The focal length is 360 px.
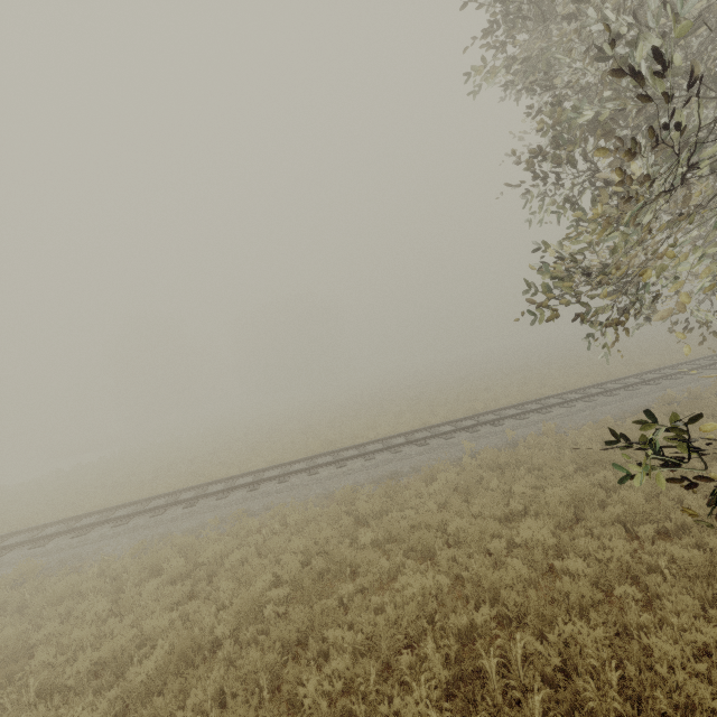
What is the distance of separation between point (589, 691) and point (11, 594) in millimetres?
12940

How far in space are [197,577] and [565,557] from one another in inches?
315

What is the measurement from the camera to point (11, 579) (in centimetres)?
991

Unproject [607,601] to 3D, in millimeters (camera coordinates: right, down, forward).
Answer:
(3827, 3724, 5504)

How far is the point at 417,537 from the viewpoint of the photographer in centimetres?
780

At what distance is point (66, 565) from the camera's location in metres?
9.97

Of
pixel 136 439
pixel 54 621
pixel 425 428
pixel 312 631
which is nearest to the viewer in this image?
pixel 312 631

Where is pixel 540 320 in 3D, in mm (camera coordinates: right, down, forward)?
(2553, -526, 5027)

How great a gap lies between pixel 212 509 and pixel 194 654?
6.06 metres

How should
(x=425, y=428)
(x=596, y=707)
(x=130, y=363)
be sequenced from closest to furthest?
(x=596, y=707), (x=425, y=428), (x=130, y=363)

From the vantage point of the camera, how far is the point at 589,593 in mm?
5219

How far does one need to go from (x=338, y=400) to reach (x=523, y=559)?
31638 mm

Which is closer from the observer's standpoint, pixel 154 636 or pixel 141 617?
pixel 154 636

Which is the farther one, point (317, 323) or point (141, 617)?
point (317, 323)

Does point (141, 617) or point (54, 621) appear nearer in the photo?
point (141, 617)

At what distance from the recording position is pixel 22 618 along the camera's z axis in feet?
26.7

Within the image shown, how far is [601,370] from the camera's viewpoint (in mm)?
23219

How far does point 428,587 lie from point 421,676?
1.92m
